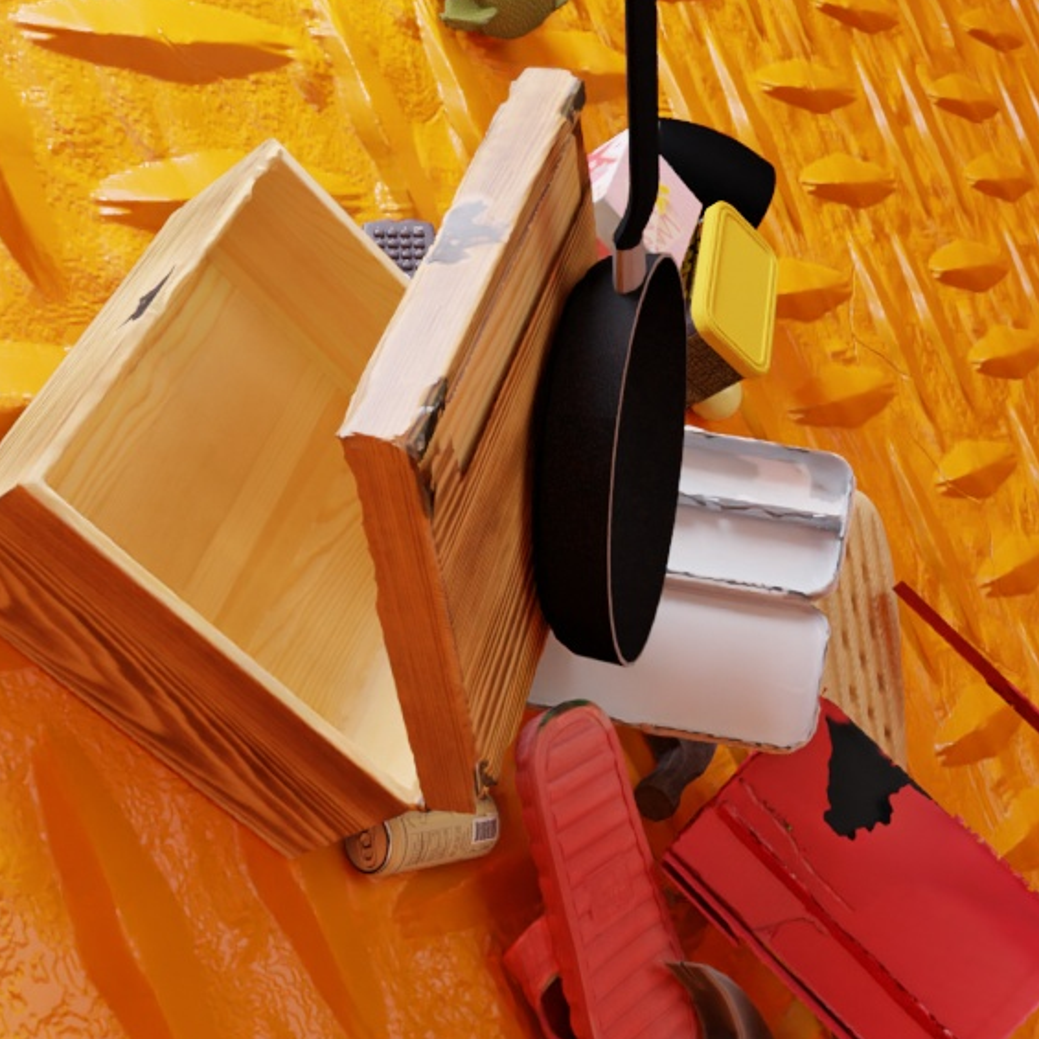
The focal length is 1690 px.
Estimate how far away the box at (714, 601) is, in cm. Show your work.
Edges: (715, 432), (663, 736)
Real size ≈ 17.7 cm
Apparent size = √((715 − 663)² + (736 − 432)²) = 308 px
Distance = focal length × real size / apparent size = 1690 × 17.7 / 308 = 97.1 cm
